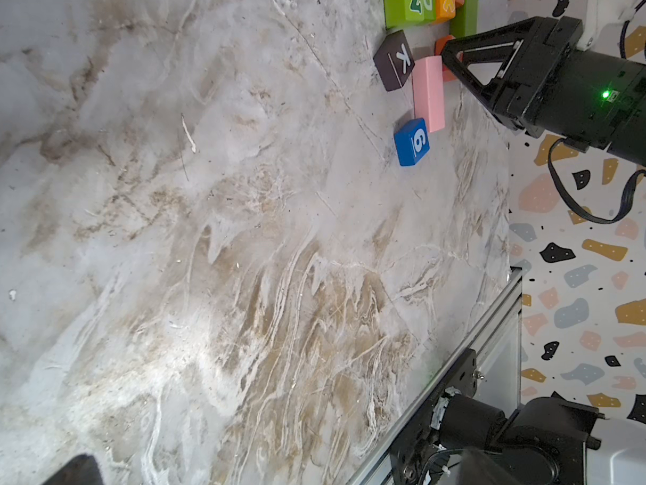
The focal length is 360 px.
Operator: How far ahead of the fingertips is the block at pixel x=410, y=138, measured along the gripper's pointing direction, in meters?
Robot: Roughly 0.261 m.
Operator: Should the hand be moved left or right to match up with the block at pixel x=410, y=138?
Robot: Pretty sure it's right.
